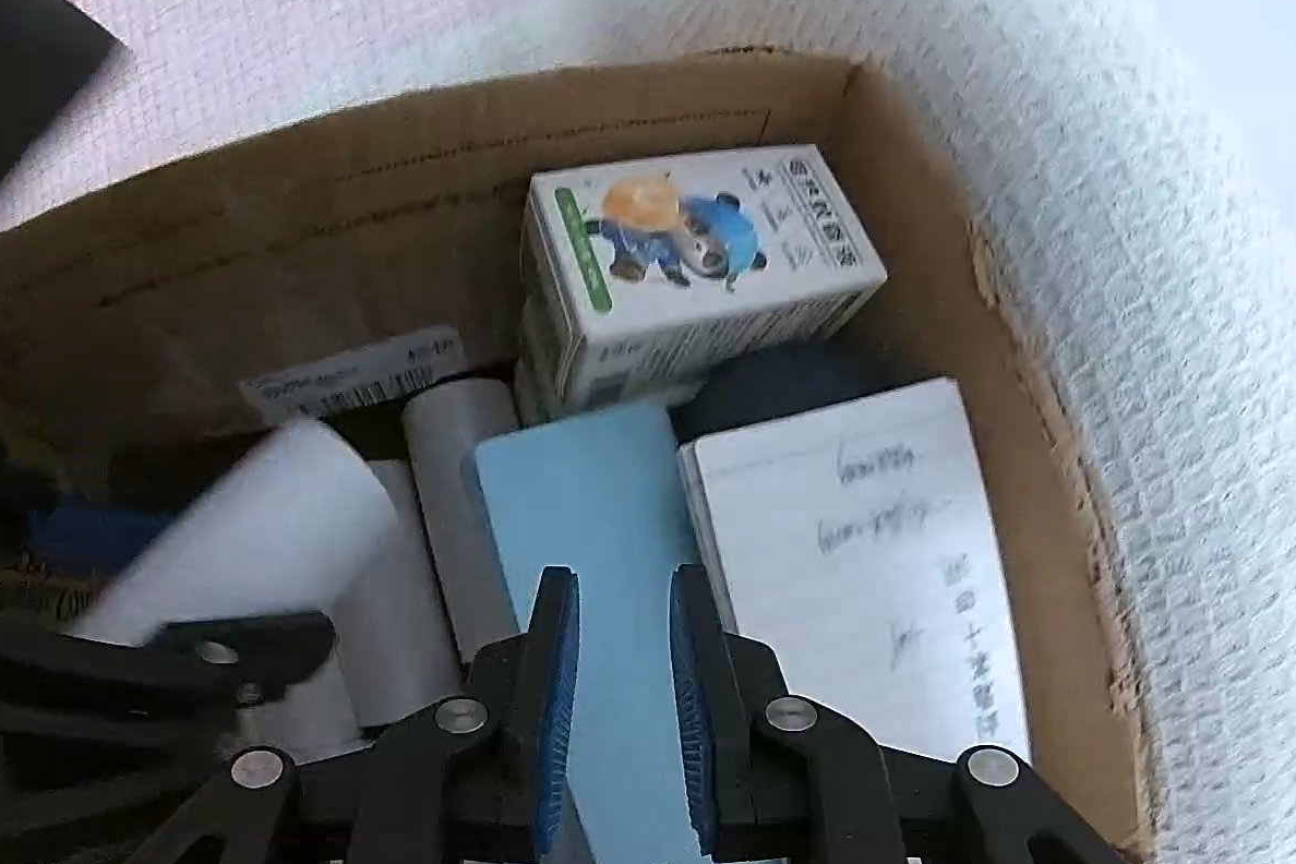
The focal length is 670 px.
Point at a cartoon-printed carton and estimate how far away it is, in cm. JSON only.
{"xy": [671, 265], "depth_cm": 13.6}
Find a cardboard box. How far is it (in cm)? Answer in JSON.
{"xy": [120, 315], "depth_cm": 13.0}
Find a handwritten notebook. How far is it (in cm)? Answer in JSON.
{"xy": [847, 541], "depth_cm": 13.1}
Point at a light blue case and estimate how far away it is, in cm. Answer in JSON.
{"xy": [580, 492], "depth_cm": 14.7}
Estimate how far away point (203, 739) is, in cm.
8.9
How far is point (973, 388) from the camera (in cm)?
13.5
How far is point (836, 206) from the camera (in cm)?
15.0
